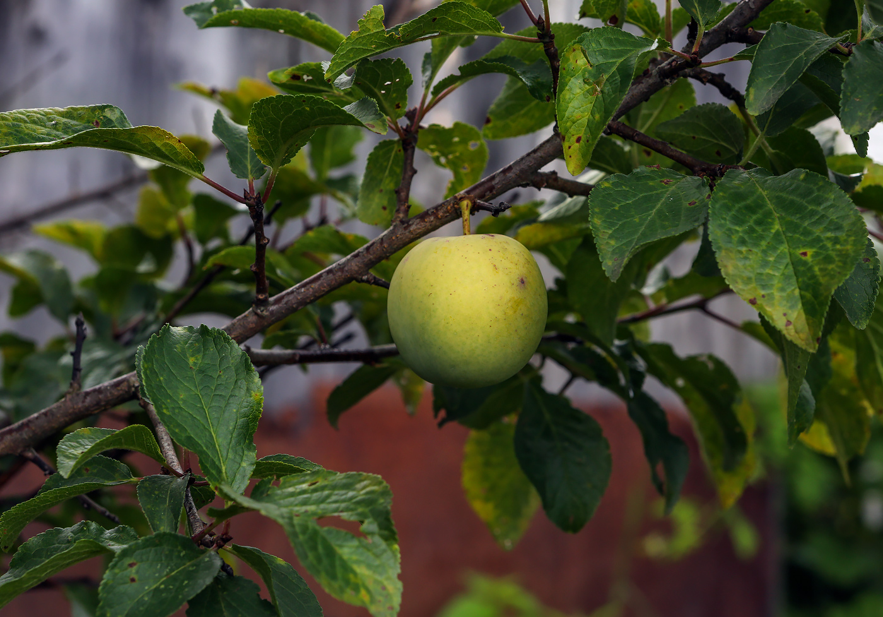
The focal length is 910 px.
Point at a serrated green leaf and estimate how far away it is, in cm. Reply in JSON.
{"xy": [786, 245], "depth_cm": 23.8}
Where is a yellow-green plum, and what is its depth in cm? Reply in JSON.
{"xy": [466, 309], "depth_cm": 26.7}
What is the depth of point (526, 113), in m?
0.336
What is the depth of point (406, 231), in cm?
28.2
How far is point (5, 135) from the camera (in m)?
0.244
